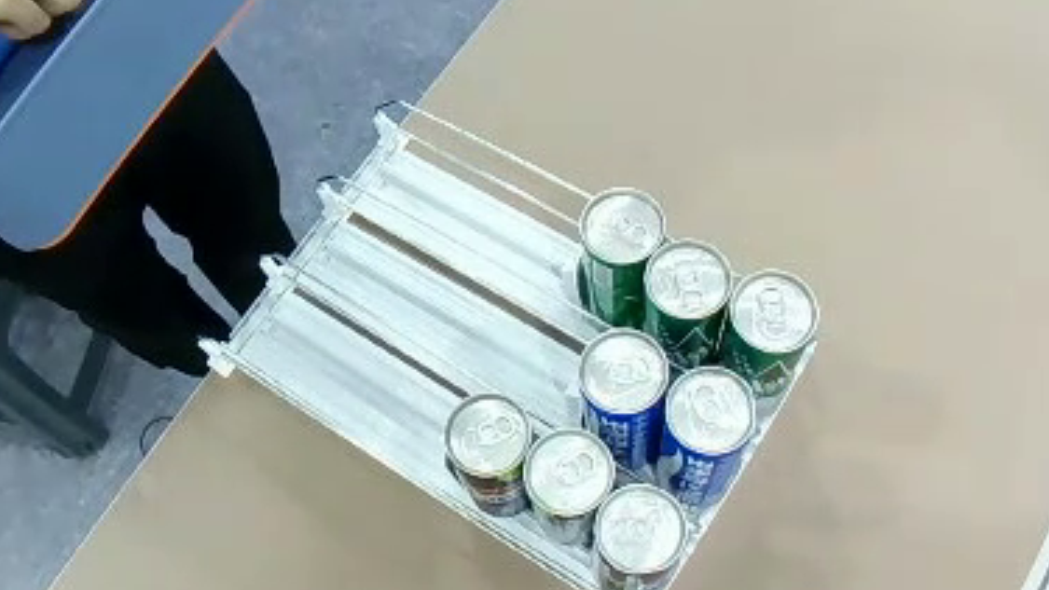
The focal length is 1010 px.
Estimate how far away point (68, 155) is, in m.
0.59
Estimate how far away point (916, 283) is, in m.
0.68
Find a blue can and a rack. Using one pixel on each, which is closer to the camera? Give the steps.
Blue can: at (622, 362), depth ≈ 56.1 cm
Rack: at (429, 286), depth ≈ 75.3 cm
Depths: 56.1 < 75.3
Closer to the camera: blue can
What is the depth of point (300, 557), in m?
0.71
